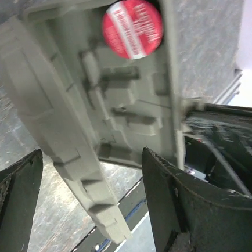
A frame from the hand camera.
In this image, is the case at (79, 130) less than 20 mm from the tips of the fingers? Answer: No
